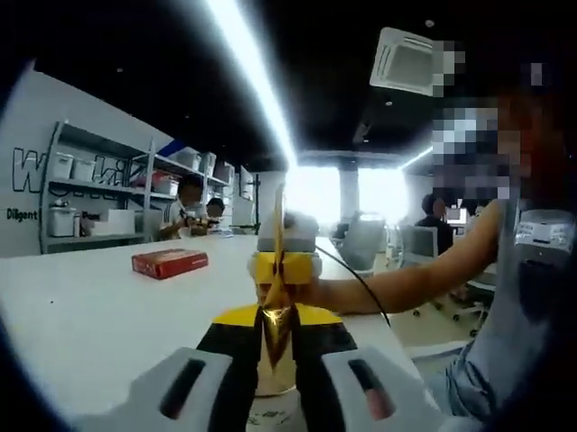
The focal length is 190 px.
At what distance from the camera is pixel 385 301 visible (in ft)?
0.944

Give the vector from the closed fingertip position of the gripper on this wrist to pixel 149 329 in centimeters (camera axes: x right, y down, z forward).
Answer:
(-21.2, 12.6, 8.0)

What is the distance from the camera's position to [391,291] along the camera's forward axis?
0.290 m

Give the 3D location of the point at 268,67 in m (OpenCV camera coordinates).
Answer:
(-0.212, -1.931, 1.870)

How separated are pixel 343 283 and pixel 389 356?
0.162m

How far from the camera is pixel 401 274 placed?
0.305 meters

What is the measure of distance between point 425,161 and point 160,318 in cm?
558.1

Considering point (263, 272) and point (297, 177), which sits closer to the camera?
point (263, 272)

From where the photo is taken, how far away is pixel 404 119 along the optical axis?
2581mm

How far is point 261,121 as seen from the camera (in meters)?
3.257

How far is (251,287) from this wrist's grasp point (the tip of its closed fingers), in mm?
377

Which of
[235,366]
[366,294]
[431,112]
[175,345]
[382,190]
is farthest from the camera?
[382,190]

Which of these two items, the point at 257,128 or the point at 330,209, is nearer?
the point at 257,128

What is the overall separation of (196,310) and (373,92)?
121.32 inches

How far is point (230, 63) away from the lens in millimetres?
1713

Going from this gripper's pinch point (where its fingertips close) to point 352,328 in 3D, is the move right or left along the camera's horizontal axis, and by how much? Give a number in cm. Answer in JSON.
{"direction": "right", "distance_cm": 11.3}

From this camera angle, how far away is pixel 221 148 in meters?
4.401

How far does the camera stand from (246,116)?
10.121ft

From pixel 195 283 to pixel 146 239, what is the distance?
7.049ft

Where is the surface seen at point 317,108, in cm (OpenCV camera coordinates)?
(56.1, -187.6, 282.1)

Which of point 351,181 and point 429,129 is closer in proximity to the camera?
point 429,129

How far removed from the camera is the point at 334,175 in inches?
189.14

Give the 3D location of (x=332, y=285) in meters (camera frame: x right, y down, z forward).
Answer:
(0.082, 0.117, 0.310)

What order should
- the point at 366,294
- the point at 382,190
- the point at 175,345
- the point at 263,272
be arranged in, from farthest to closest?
the point at 382,190, the point at 366,294, the point at 175,345, the point at 263,272

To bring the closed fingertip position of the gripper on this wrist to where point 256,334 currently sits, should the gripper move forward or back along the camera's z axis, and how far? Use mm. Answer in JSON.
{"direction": "back", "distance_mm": 43}

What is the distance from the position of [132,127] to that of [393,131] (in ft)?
16.116

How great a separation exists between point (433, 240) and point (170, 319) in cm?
169.9
